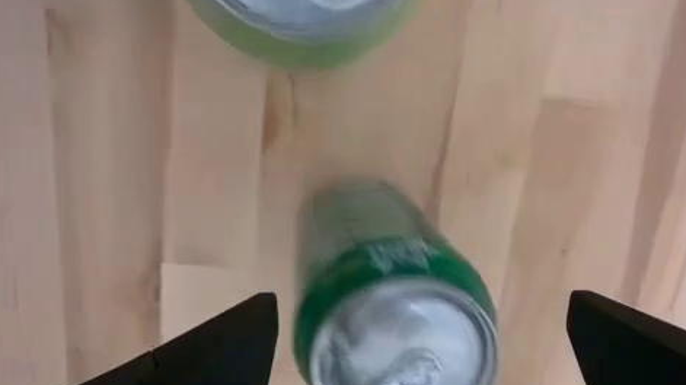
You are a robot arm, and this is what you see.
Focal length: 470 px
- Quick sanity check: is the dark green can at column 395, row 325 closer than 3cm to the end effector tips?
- Yes
